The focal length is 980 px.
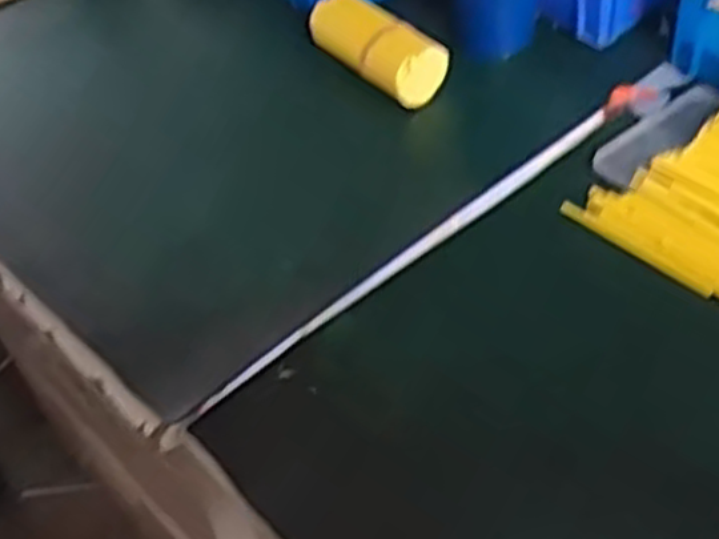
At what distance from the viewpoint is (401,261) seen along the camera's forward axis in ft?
1.974

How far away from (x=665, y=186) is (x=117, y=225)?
0.360 metres

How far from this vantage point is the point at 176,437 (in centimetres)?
54.3

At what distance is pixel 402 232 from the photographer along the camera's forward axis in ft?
1.996

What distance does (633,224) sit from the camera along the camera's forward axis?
606 millimetres

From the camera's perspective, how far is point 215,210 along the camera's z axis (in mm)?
644

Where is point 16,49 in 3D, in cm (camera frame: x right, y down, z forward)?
(-30.4, -19.5, 87.0)

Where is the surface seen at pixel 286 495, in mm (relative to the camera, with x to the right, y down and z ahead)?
(-46, 144, 630)

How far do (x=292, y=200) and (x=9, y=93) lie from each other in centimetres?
34.4

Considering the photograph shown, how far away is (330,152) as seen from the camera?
664mm

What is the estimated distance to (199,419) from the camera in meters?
0.545

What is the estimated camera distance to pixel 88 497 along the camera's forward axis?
1.429 metres

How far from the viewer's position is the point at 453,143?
2.252 feet

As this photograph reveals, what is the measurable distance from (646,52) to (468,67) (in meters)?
0.137

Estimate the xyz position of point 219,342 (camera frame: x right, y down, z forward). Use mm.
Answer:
(-79, 41, 558)
